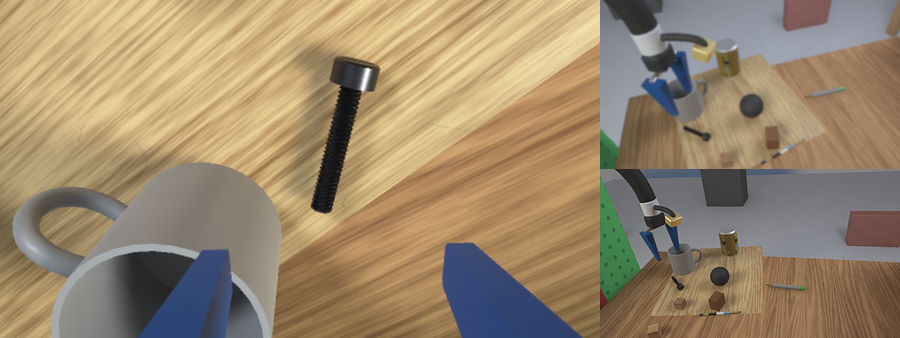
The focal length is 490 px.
How far does the mug at pixel (143,280) lie from the point of view of this shot, in cm? Return JSON.
Answer:
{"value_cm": 27.6}
Does the bolt at pixel (342,124) appear deeper in the image than the spot at pixel (73,256)? Return JSON.
Answer:
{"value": true}
Measure how far the spot at pixel (73,256) and the bolt at pixel (342,124) are from each other. Answer in cm. Return JSON.
Answer:
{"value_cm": 13.4}
Is the camera more than 20 centimetres away from the spot at pixel (468,205)? Return JSON.
Answer:
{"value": true}
Relative to the camera, is the spot at pixel (333,151) nearer than the spot at pixel (354,300)? Return JSON.
Answer:
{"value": true}
Give the depth of the spot at pixel (377,115) relative to the camera. Answer in cm. Return JSON.
Answer:
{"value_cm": 25.8}
How far does the spot at pixel (377,115) sit from the mug at pixel (143,280), in cm? Return JSON.
Answer:
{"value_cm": 15.8}
